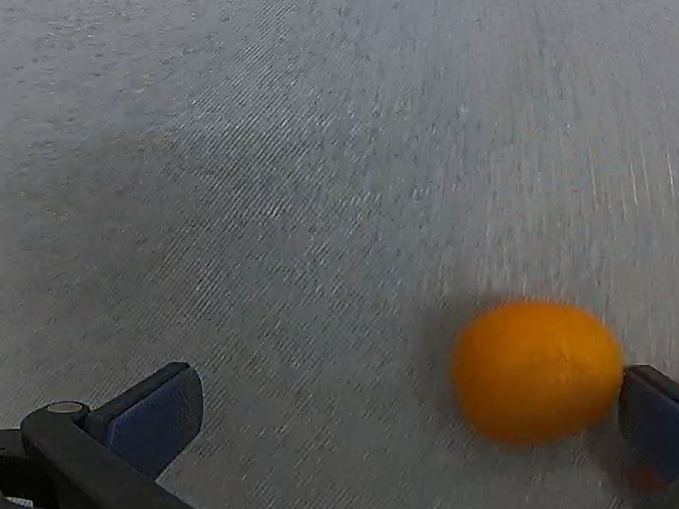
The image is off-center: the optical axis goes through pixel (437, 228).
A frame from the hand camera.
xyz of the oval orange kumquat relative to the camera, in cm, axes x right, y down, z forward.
(2.5, 3.4, 13.3)
